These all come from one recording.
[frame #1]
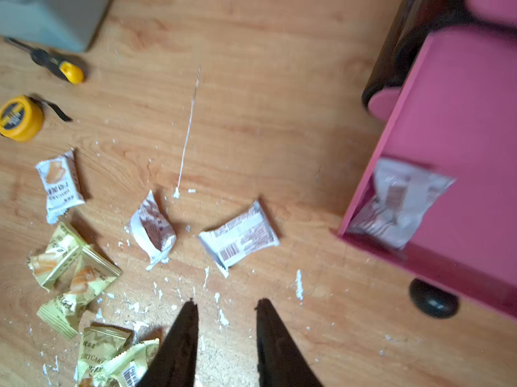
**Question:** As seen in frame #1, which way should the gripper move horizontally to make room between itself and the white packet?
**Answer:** right

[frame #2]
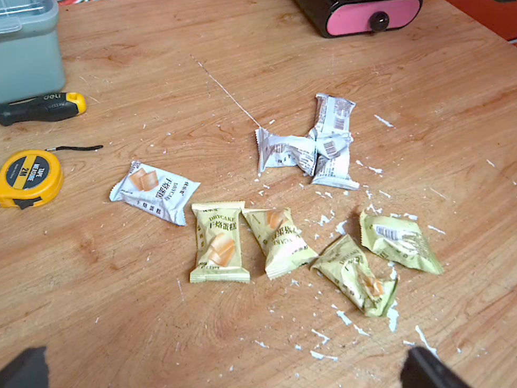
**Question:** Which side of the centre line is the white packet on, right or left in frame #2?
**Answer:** left

